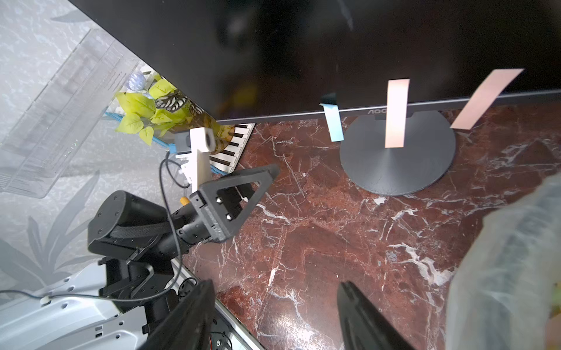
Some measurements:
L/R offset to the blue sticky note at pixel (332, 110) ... right: 80 mm
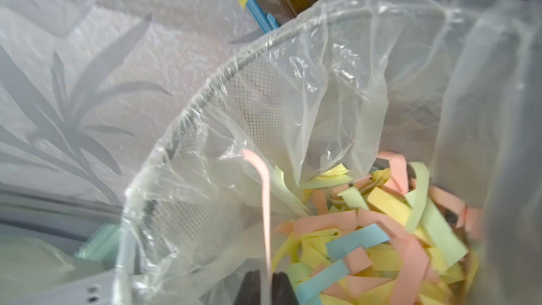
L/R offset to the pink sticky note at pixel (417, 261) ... right: 151 mm
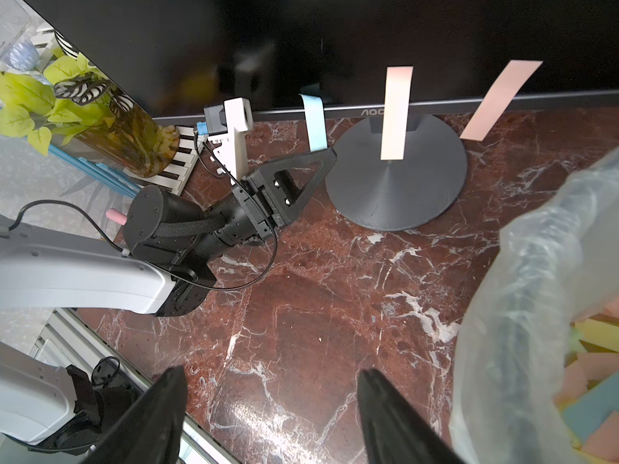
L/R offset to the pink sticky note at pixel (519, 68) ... right: 182 mm
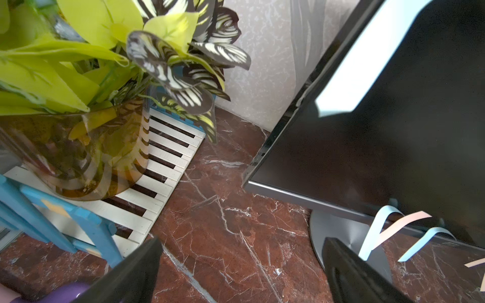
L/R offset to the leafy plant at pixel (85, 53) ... left: 101 mm
